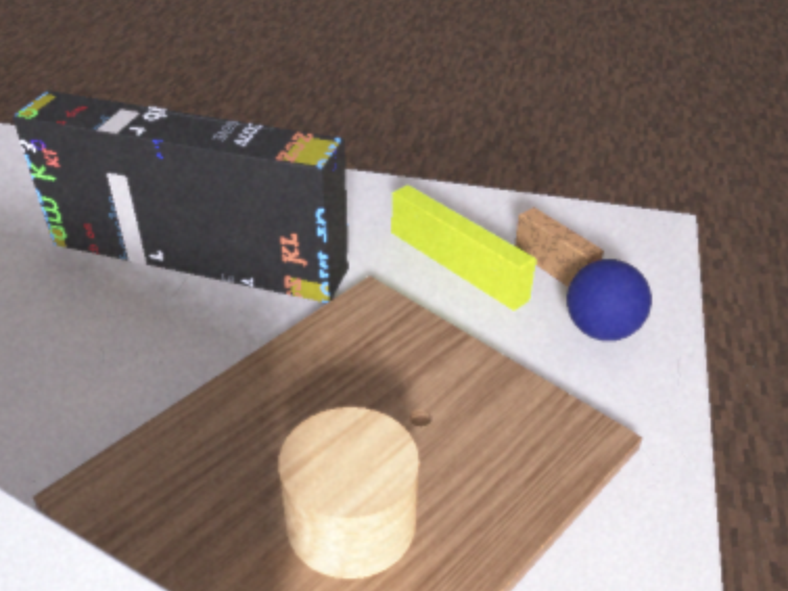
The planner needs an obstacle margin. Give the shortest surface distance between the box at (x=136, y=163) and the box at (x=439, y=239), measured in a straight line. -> 4.2 cm.
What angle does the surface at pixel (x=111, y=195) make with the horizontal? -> 90 deg.
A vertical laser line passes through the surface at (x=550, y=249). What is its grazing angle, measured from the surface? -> 1 deg.
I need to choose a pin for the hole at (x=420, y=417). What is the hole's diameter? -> 1.1 cm.
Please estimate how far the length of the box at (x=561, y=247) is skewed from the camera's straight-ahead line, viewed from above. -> 39 deg.
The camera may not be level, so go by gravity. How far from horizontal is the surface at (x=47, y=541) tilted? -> 0 deg.
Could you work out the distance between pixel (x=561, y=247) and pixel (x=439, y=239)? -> 6.8 cm.
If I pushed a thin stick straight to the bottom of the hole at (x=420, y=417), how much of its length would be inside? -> 0.5 cm.
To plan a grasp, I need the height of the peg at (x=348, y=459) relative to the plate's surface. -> 4.0 cm.
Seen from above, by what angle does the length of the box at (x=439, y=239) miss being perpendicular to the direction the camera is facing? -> 47 deg.
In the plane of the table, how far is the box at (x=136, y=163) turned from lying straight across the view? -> 17 deg.
